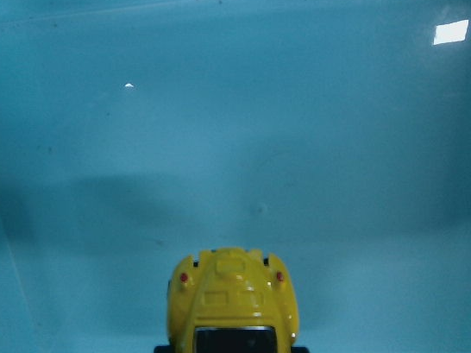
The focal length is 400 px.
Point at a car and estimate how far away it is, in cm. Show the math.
Location: (232, 301)
Edges: (167, 303), (296, 303)
Span in pixels = 296 - 167 = 129 px
Physical span: about 4.5 cm
Distance from the camera = focal length * physical span / span in pixels = 400 * 4.5 / 129 = 14.0 cm
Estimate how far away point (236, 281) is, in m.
0.132
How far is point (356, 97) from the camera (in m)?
0.192
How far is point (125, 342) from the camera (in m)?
0.253
